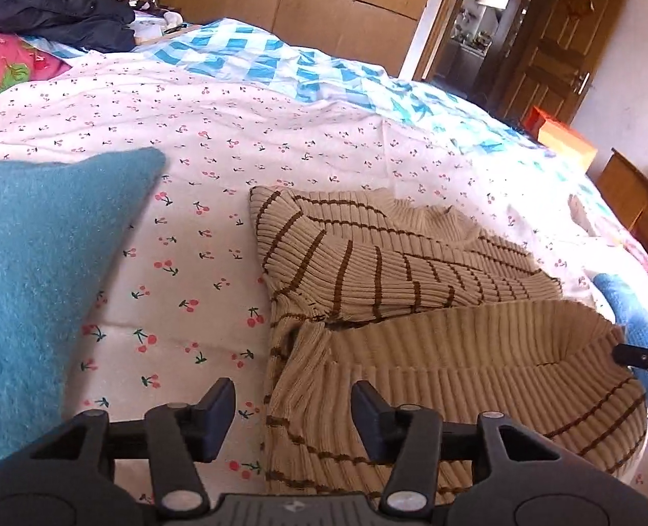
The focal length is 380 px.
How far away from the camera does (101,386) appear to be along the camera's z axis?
0.592 ft

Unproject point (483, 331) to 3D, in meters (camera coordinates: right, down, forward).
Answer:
(0.130, 0.053, 0.288)

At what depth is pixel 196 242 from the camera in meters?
0.300

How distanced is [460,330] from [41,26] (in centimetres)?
86.5

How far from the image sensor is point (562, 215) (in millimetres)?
678

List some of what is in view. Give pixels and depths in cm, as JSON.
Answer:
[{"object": "bed", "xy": [239, 113], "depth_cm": 52.8}, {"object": "sweater", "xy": [419, 302], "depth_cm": 27.4}]

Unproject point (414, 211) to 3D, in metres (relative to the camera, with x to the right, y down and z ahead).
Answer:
(0.101, -0.058, 0.414)

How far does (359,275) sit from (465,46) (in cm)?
645.0

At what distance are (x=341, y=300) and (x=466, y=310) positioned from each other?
0.345 ft

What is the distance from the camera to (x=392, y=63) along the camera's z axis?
7.197 feet

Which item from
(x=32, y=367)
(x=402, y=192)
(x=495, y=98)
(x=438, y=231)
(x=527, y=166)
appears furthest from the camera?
(x=495, y=98)

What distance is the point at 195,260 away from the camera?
0.282 meters

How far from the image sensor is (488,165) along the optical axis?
2.330 ft

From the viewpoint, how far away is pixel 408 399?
0.237 metres

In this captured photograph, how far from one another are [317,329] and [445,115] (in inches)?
33.26

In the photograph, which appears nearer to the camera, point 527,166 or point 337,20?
point 527,166

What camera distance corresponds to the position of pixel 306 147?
0.498 m

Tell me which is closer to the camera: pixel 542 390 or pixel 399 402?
pixel 399 402
